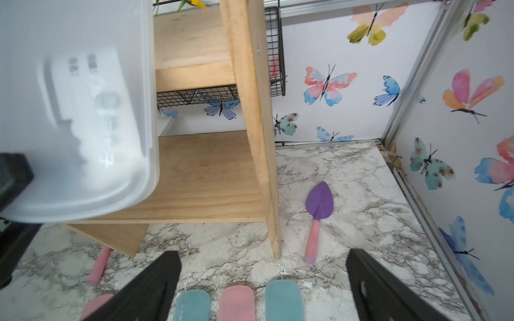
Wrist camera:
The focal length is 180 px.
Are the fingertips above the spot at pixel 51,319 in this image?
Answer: Yes.
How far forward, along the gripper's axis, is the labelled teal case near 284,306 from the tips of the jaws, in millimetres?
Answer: The labelled teal case near 284,306: 141 millimetres.
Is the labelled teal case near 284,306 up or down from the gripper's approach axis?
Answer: The gripper should go down.
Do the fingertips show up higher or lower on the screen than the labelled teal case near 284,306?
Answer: In the photo, the fingertips appear higher than the labelled teal case near 284,306.
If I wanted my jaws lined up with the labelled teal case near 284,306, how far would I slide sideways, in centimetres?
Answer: About 5.2 centimetres right, I think.
